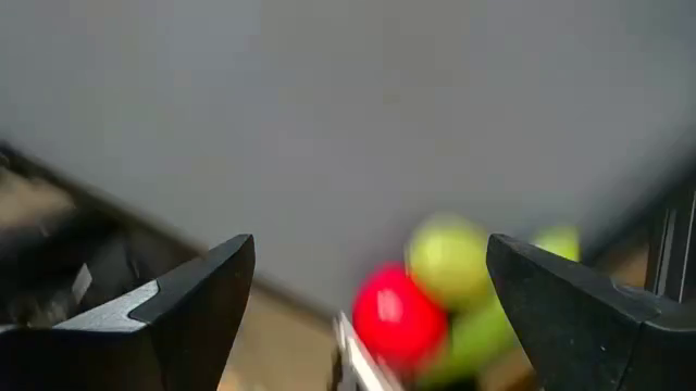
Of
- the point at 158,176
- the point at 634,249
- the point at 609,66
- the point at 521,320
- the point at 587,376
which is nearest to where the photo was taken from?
the point at 587,376

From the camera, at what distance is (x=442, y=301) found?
0.816 ft

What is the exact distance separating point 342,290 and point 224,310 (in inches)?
9.40

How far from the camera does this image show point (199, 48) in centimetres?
22.5

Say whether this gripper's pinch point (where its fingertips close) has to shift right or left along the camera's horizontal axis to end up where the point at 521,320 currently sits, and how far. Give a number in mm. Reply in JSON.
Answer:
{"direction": "right", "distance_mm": 34}

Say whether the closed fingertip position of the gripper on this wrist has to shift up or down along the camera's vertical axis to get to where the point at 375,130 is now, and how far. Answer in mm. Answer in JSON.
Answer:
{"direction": "up", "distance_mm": 63}

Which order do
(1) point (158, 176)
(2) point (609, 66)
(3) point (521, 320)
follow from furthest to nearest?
(1) point (158, 176) > (2) point (609, 66) > (3) point (521, 320)

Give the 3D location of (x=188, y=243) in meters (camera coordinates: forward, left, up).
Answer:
(0.310, 0.139, -0.042)

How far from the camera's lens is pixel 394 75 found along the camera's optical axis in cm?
22.0

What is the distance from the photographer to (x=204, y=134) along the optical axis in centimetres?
25.6

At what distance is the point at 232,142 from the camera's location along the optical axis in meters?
0.26

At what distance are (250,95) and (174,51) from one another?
5.5cm

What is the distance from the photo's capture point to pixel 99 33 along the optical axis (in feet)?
0.75

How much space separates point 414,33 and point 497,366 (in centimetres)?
27.9

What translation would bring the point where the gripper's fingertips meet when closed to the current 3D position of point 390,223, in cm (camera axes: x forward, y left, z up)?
(16.5, -2.4, -0.2)

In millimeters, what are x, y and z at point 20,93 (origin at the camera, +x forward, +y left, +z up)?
(255, 238, 75)

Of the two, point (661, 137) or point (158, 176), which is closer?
point (661, 137)

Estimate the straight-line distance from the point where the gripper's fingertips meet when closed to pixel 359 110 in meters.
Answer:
0.15

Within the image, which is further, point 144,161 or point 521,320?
point 144,161

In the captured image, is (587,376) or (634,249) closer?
(587,376)

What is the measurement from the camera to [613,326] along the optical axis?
6.3cm

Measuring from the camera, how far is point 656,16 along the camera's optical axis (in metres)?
0.19

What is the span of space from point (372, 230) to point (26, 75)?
273 millimetres

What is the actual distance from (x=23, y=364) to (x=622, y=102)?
276 millimetres

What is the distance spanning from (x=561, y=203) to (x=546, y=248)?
3.7 cm

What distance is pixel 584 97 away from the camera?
0.21 meters

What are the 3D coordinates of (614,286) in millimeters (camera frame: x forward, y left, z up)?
(71, -54, -18)
